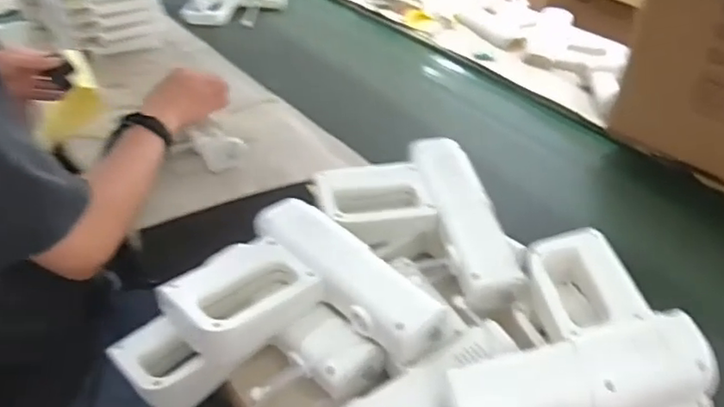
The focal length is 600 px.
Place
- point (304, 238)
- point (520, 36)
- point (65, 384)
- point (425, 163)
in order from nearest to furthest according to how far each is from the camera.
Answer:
point (304, 238) → point (425, 163) → point (65, 384) → point (520, 36)

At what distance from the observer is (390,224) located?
711 mm

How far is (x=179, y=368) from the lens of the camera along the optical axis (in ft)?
1.923

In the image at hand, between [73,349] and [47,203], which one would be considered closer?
[47,203]

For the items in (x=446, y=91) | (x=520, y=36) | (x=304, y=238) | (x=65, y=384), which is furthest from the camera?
(x=520, y=36)

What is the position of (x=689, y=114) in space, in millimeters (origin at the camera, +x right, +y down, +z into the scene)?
(458, -125, 821)

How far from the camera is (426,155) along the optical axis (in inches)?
27.66

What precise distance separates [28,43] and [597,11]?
69.25 inches

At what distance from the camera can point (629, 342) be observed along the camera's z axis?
18.26 inches

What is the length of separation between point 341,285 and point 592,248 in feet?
0.814

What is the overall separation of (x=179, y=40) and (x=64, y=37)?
0.883ft

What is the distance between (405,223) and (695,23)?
47.5 centimetres

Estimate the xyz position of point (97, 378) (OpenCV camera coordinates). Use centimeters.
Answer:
(-33.6, 22.4, 78.5)

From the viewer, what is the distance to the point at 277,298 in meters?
0.579

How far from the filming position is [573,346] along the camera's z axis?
19.02 inches

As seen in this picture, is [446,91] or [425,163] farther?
[446,91]

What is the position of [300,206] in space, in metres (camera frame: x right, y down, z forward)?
(-0.065, 0.003, 0.645)

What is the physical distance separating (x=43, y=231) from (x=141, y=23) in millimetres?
726

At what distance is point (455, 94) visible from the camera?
1.170 meters

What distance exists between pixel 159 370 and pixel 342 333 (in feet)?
0.584

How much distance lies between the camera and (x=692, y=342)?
46.5 cm

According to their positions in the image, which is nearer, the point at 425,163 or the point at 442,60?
the point at 425,163

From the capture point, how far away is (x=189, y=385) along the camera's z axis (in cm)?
58.8
